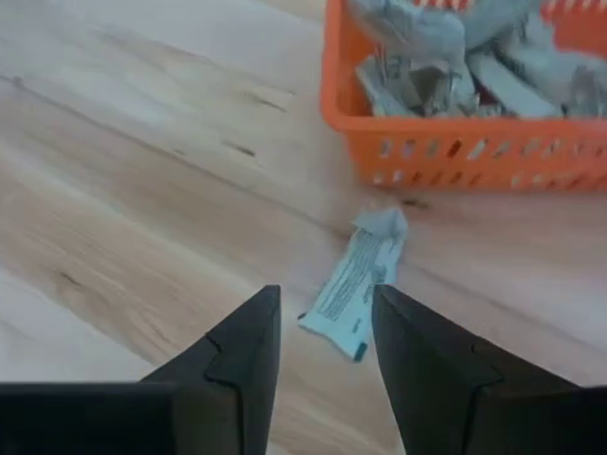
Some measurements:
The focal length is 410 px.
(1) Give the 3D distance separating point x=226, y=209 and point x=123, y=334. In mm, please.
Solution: 63 mm
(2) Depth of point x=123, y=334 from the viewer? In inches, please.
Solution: 6.1 in
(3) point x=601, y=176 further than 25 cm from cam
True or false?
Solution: false
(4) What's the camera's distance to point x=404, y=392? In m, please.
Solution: 0.085 m
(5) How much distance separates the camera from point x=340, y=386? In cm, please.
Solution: 14.2 cm
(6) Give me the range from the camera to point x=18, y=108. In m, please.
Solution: 0.202 m
